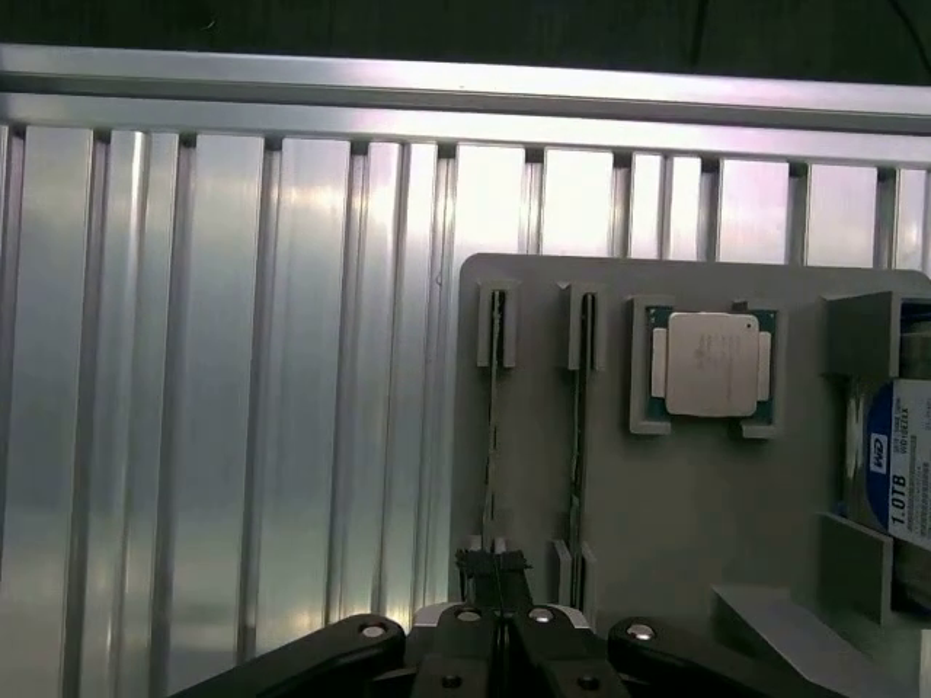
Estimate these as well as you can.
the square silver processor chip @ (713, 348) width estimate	3.8 centimetres
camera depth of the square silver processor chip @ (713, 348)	23.5 centimetres
